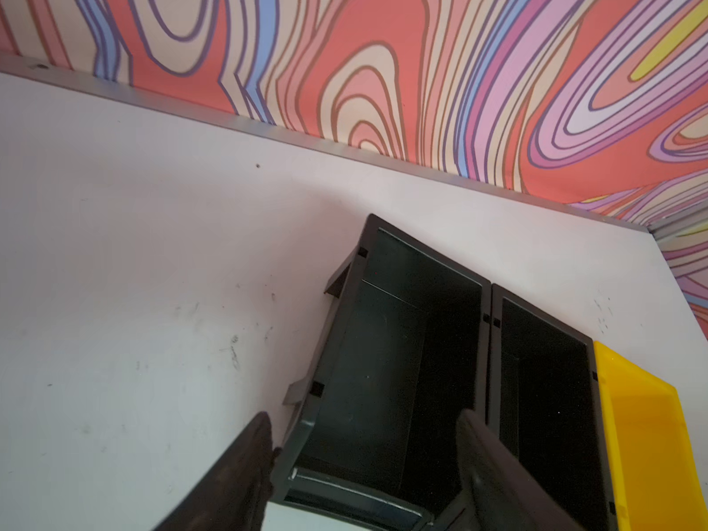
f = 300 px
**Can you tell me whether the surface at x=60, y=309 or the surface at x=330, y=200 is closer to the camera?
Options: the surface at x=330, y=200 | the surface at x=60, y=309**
the surface at x=60, y=309

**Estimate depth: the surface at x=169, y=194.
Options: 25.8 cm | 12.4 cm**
25.8 cm

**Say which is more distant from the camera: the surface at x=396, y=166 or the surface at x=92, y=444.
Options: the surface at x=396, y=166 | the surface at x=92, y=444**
the surface at x=396, y=166

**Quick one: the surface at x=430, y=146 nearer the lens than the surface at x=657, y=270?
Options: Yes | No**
Yes

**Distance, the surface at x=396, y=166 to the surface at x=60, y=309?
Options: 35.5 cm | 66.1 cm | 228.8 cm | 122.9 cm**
35.5 cm

